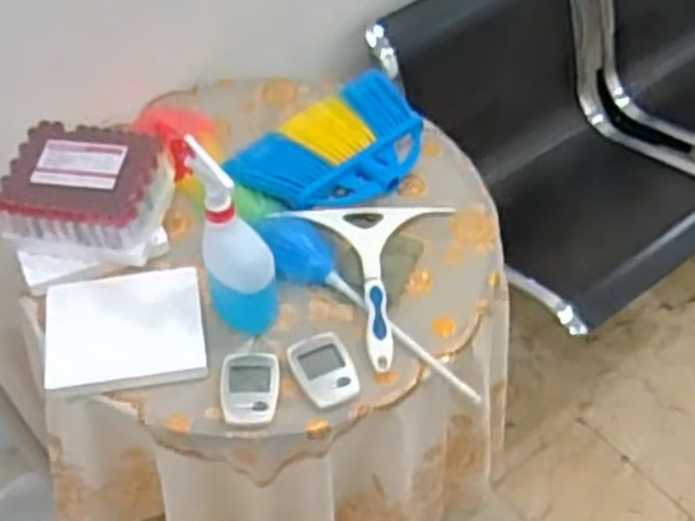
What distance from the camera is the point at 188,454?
0.940m

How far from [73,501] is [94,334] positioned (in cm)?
29.7

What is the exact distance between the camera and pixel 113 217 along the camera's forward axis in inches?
38.65

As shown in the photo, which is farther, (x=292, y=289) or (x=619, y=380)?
(x=619, y=380)

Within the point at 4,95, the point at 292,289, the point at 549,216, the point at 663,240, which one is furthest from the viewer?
the point at 549,216

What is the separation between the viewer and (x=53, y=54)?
1259 millimetres

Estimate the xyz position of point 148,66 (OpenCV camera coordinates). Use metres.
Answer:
(-0.298, -0.288, 1.329)

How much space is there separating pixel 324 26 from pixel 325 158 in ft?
1.110

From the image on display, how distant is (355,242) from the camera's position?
3.417 ft

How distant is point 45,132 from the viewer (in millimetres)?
1060

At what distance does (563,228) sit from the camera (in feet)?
5.683

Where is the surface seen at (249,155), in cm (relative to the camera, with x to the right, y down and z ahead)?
(-12.3, -13.1, 111.4)

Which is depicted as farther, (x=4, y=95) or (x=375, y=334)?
(x=4, y=95)

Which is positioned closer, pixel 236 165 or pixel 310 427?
pixel 310 427

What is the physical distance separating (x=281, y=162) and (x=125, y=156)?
20.3 centimetres

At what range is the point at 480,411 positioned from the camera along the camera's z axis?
3.735ft

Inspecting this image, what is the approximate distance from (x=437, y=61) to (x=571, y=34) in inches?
12.22

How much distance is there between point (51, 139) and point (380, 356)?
46.8 cm

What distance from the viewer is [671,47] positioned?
1.850 metres

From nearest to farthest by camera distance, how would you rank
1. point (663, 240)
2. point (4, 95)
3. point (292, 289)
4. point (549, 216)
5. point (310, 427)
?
point (310, 427)
point (292, 289)
point (4, 95)
point (663, 240)
point (549, 216)

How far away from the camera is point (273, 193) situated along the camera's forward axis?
110.4 cm

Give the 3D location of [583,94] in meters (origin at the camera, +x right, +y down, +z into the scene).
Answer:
(0.442, -0.308, 1.694)

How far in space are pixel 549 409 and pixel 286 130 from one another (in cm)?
86.1
